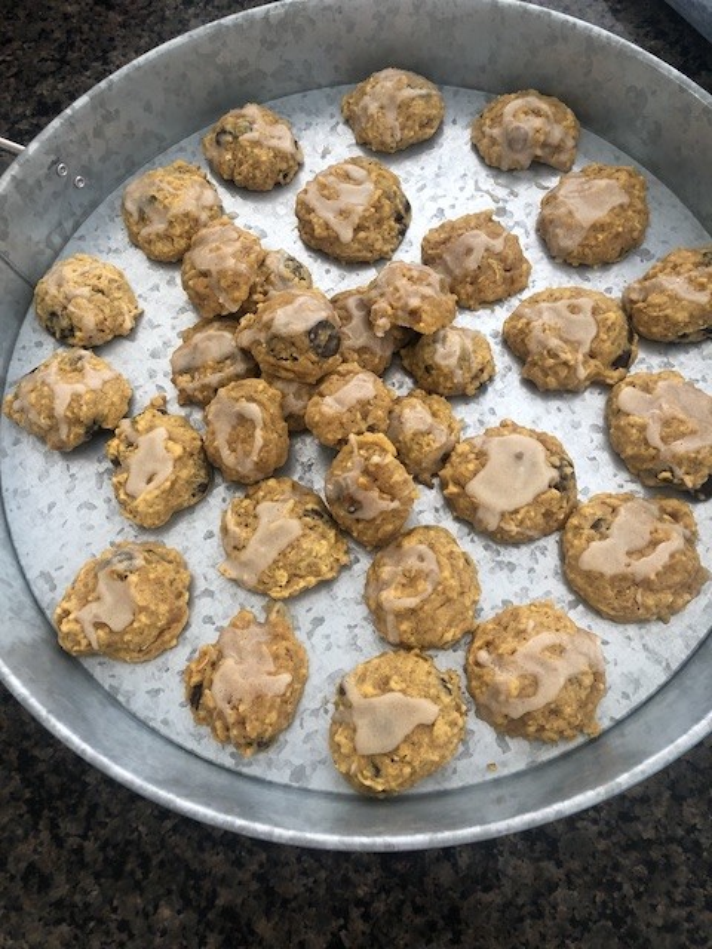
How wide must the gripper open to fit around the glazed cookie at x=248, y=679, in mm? ~46 mm.
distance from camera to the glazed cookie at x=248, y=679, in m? ~0.554 m.
